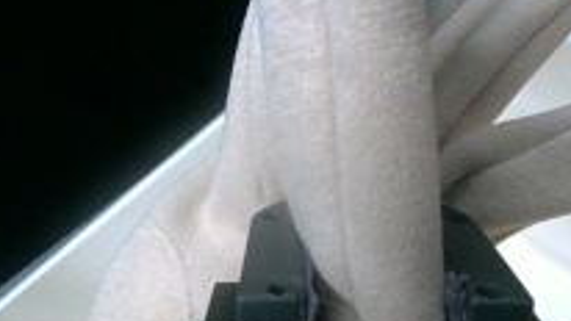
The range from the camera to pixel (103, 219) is 23.5 centimetres.
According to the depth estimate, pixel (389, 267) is 8.1 centimetres from the camera.
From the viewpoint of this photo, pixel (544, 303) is 27.3 centimetres away.
